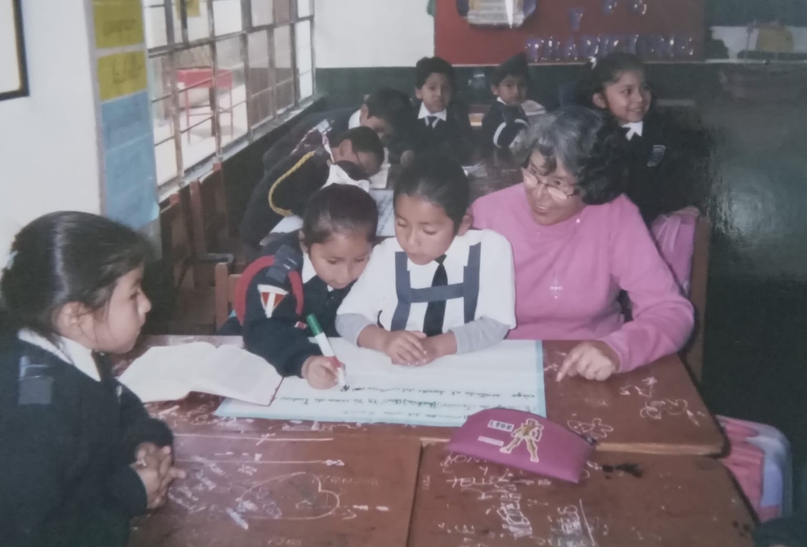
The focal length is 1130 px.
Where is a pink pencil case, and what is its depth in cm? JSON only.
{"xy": [523, 442], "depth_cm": 162.2}
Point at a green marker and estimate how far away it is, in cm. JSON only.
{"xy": [326, 349], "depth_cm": 191.9}
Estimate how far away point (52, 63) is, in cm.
224.6
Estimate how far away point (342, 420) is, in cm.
173.6
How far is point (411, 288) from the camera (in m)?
2.153
